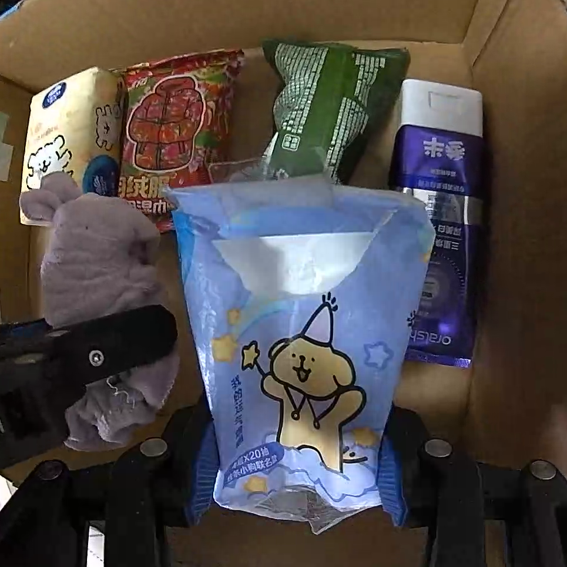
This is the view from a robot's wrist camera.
If the cloth seen at column 99, row 269 were picked up and set down at the purple bottle, it would have traveled across the image to the right.
direction to move the blue tissue pack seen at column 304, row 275 to reach the cloth seen at column 99, row 269, left or right: left
Along the camera's depth axis, the blue tissue pack relative to the purple bottle is closer.
